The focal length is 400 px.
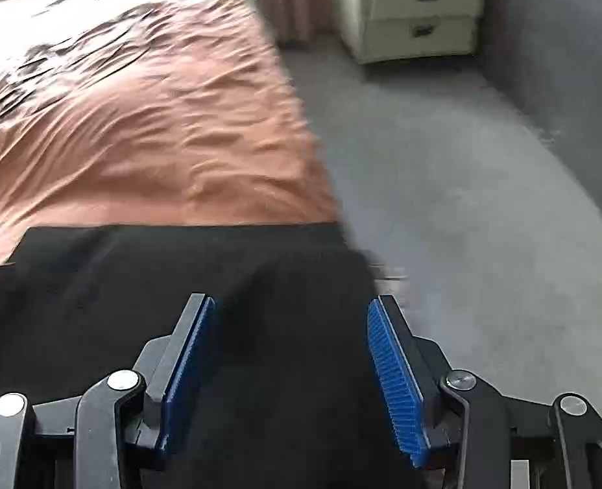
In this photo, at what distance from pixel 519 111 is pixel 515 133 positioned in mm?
146

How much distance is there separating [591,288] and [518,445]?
39.64 inches

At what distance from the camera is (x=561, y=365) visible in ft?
2.349

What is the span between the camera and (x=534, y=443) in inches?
2.66

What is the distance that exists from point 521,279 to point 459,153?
44.1 centimetres

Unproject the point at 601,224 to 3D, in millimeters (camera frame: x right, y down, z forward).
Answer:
(851, -35, 923)

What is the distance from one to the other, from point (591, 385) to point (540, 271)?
31.0 cm

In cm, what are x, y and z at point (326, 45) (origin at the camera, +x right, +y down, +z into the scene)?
(11.2, -83.0, 156.2)

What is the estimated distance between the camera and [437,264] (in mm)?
895

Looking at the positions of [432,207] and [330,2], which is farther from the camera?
[330,2]

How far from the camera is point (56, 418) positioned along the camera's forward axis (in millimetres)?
69

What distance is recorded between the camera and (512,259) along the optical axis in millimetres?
888

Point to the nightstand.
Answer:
[416,4]

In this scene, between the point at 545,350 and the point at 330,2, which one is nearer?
the point at 545,350

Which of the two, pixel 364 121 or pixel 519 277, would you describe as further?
pixel 364 121

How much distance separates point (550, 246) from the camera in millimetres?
900

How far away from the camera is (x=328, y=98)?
1.318m

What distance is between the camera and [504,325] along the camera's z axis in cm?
78.8
